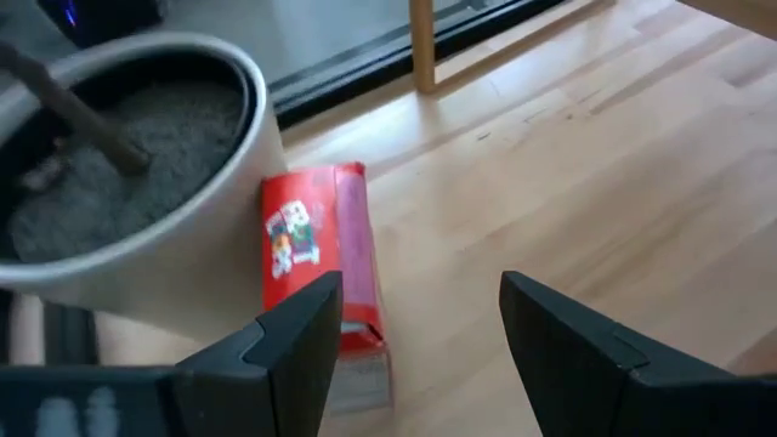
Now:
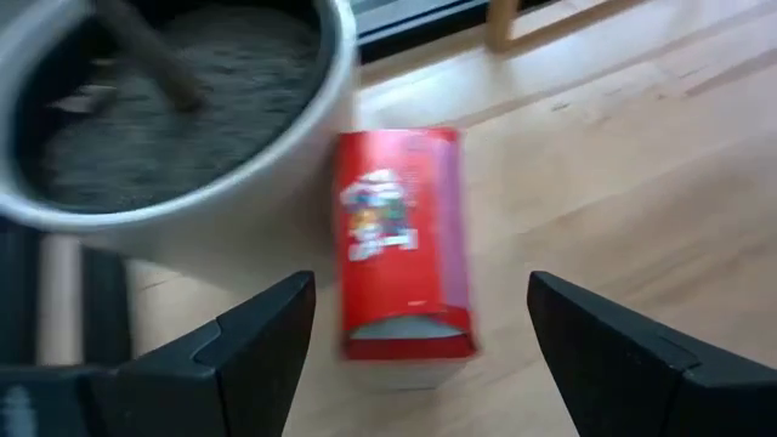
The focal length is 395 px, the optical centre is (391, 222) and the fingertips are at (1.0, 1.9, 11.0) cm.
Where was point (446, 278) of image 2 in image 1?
[350, 282]
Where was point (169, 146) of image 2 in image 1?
[118, 206]
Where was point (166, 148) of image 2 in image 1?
[116, 208]
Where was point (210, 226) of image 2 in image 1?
[159, 268]
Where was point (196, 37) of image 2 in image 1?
[137, 113]
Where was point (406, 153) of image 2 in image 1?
[314, 186]
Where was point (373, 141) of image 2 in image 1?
[288, 180]
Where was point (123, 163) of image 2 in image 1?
[78, 224]
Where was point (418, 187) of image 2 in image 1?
[324, 213]
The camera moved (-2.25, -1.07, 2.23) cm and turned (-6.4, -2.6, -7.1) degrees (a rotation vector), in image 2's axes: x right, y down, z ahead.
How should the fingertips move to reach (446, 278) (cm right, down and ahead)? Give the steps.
Same point in image 1: (350, 282)
Lens distortion: small
With the camera's turn undone = (350, 282) rotated by (6.4, 2.6, 7.1) degrees = (364, 233)
Parallax in x = 364 - 446 = -82 px
Pixels from centre = 364 - 391 = -27 px
Depth = (focal length * move right - pixels from centre * move ahead) / parallax = (395 * (-2.25) - (-27) * 2.23) / (-82) = (-888.75 - (-60.21)) / (-82) = -828.54 / (-82) = 10.1 cm
Right of the camera = (x - centre x) * depth / focal length = (446 - 391) * 10.1 / 395 = 1.4 cm
Down from the camera = (y - centre y) * depth / focal length = (278 - 222) * 10.1 / 395 = 1.4 cm
From the fingertips = (right, down, depth) - fingertips = (1.4, 1.4, 10.1) - (1.0, 1.9, 11.0) = (0.4, -0.5, -0.9) cm
Is that point where the fingertips would close? yes
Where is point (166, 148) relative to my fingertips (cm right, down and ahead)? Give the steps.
Same point in image 1: (116, 208)
Lens distortion: small, but the point shifts too little to triangulate reliably
Depth ≈ 13.2 cm
Right of the camera = (x - centre x) * depth / focal length = (166 - 391) * 13.2 / 395 = -7.5 cm
Down from the camera = (y - centre y) * depth / focal length = (148 - 222) * 13.2 / 395 = -2.5 cm
From the fingertips = (right, down, depth) - fingertips = (-7.5, -2.5, 13.2) - (1.0, 1.9, 11.0) = (-8.5, -4.4, 2.2) cm
Is that point where the fingertips would close? no
